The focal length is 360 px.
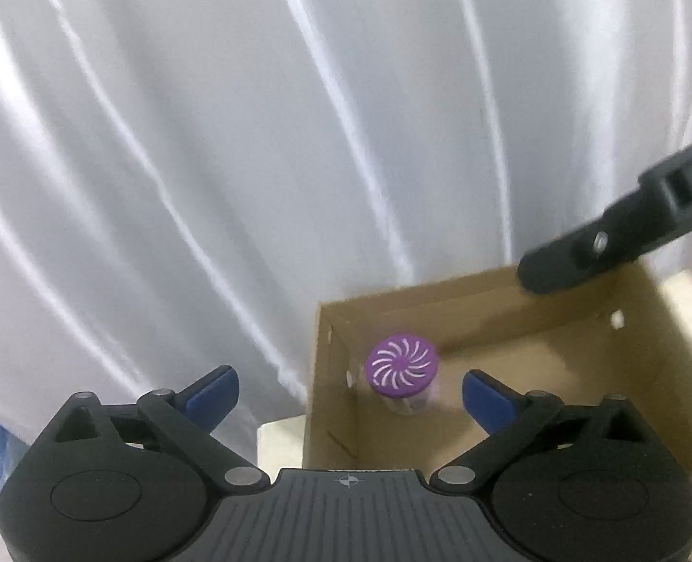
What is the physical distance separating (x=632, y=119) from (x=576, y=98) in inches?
3.22

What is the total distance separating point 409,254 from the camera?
1.231 ft

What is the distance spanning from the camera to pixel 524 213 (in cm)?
40.4

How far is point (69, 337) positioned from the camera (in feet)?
1.041

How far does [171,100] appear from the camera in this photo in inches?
9.91

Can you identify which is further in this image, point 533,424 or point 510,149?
point 510,149

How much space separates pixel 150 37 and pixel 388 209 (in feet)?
0.889

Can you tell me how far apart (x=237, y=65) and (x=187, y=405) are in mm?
251

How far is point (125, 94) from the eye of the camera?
0.845 ft

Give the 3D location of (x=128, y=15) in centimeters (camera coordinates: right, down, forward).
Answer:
(-18.2, -22.2, 20.0)

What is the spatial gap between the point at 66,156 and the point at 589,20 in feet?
1.789

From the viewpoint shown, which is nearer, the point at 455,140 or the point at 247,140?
the point at 247,140

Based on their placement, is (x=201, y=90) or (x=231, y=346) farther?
(x=231, y=346)

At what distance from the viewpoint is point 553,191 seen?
0.370m

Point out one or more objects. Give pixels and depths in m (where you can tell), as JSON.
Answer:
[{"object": "cardboard box", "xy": [648, 355]}, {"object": "purple-lidded jar", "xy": [401, 367], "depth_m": 0.308}, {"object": "pale worktop", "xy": [280, 439], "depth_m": 0.353}]

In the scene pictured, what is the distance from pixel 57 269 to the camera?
29.2 cm

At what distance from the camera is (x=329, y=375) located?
29.6 cm

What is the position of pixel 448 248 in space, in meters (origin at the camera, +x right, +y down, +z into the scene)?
(0.115, -0.037, 0.398)
